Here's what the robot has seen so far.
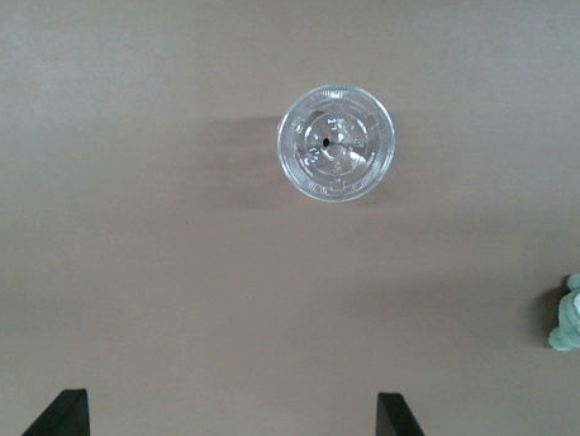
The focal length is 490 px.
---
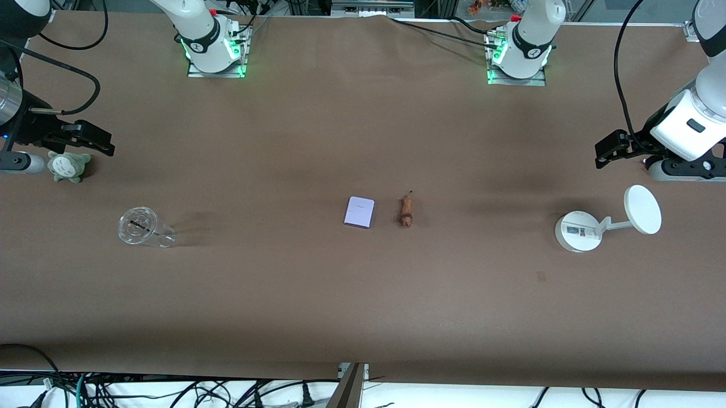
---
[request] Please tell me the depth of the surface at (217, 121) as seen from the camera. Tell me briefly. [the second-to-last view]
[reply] 54.4 centimetres from the camera.
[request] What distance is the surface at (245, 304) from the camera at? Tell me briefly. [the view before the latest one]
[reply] It's about 58.7 centimetres away.
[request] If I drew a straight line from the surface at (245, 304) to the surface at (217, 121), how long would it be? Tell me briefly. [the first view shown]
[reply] I'd say 21.8 centimetres.
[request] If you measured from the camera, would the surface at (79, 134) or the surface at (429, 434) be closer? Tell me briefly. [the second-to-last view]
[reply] It's the surface at (79, 134).
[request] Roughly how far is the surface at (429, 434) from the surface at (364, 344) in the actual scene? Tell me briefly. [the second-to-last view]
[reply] I get 15.6 centimetres.
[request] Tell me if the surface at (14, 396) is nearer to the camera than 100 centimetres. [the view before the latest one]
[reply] Yep.
